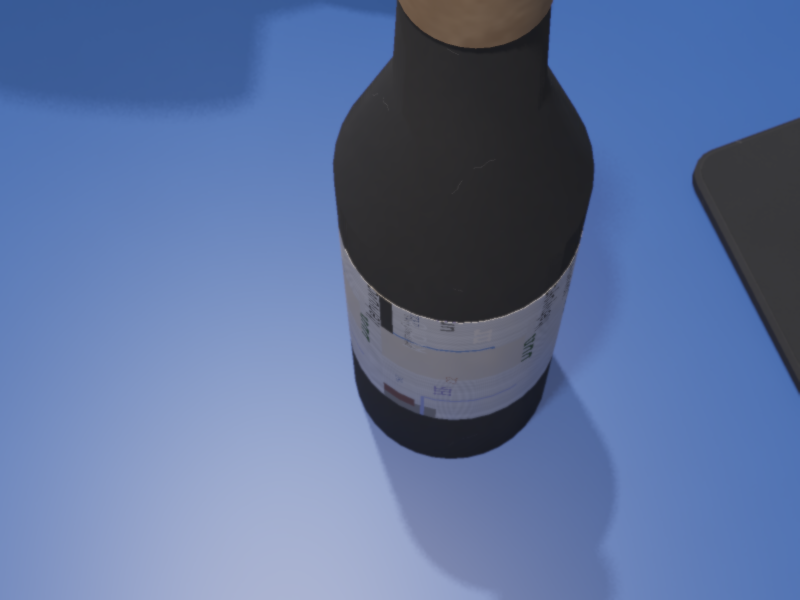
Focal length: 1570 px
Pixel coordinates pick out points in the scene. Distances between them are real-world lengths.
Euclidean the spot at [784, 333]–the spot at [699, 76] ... 10 cm
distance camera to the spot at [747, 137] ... 51 cm
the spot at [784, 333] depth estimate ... 48 cm
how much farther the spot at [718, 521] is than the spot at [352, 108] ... 11 cm
